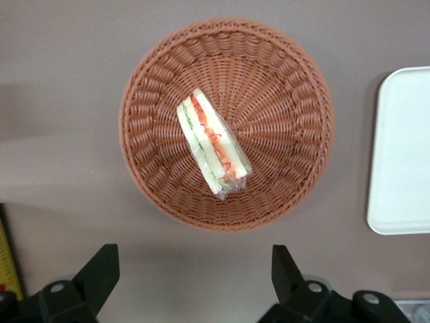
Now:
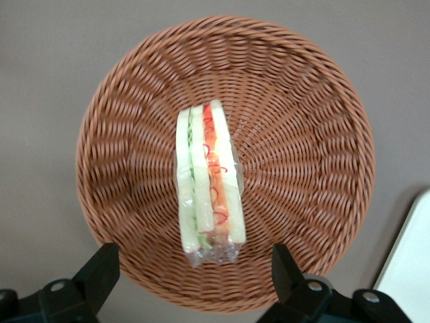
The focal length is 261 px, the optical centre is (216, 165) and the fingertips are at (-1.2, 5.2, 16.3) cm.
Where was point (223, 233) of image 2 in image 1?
[231, 174]
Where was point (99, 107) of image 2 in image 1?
[127, 115]
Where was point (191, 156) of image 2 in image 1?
[195, 135]
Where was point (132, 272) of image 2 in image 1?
[180, 217]
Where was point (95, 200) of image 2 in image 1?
[143, 176]
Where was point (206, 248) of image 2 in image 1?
[225, 186]
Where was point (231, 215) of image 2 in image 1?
[232, 162]
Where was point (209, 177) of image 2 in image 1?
[212, 144]
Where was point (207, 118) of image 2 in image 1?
[196, 104]
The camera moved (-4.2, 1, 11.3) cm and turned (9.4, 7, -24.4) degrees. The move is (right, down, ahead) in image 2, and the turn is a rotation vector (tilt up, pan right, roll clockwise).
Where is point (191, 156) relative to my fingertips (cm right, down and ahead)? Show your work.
In image 1: (195, 135)
Lens distortion: small, but the shift is too small to rely on once the turn is undone
Estimated depth ≈ 22.3 cm
Right of the camera = (x - centre x) · depth / focal length = (191 - 216) · 22.3 / 261 = -2.1 cm
Down from the camera = (y - centre y) · depth / focal length = (156 - 165) · 22.3 / 261 = -0.8 cm
Offset = (right, down, depth) - fingertips = (-2.1, -0.8, 22.3) - (-1.2, 5.2, 16.3) = (-0.9, -6.0, 6.0) cm
Would the fingertips close on that exact spot? no
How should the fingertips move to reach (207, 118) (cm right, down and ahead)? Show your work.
In image 1: (196, 104)
Lens distortion: small, but the shift is too small to rely on once the turn is undone
Estimated depth ≈ 24.5 cm
Right of the camera = (x - centre x) · depth / focal length = (207 - 216) · 24.5 / 261 = -0.8 cm
Down from the camera = (y - centre y) · depth / focal length = (118 - 165) · 24.5 / 261 = -4.4 cm
Offset = (right, down, depth) - fingertips = (-0.8, -4.4, 24.5) - (-1.2, 5.2, 16.3) = (0.4, -9.6, 8.2) cm
Would the fingertips close on that exact spot? no
